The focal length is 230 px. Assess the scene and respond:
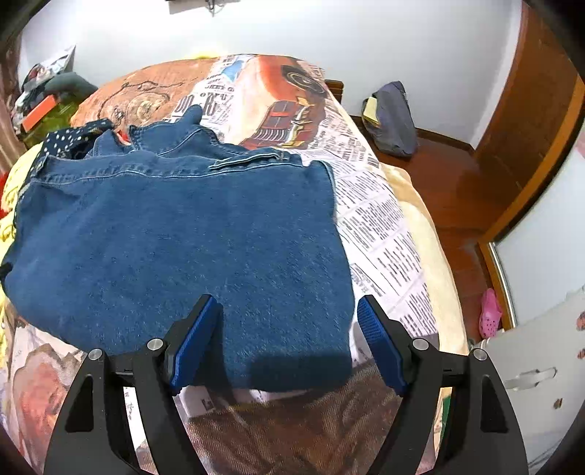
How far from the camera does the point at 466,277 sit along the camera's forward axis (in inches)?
29.25

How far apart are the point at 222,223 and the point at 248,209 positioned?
23mm

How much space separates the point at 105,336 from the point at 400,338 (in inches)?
6.44

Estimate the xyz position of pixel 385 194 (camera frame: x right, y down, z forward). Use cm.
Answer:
(11.4, -5.4, 23.7)

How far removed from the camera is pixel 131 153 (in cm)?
20.7

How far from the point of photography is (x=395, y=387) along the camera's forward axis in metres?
0.061

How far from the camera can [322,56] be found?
3.145 ft

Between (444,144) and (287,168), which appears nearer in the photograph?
(287,168)

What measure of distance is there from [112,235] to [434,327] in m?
0.285

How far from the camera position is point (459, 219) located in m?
0.930

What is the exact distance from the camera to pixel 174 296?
0.412 ft

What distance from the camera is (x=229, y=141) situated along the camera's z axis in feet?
0.980

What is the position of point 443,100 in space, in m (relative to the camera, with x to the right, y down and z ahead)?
(1.124, -1.005, 1.067)

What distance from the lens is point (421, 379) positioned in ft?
0.171

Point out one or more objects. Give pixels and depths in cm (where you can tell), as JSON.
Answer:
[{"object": "white wall", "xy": [292, 33]}, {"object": "denim garment", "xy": [175, 234], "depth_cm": 15.7}]

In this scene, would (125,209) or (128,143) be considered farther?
(128,143)

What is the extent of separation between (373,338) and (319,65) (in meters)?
1.423

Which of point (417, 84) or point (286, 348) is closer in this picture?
point (286, 348)
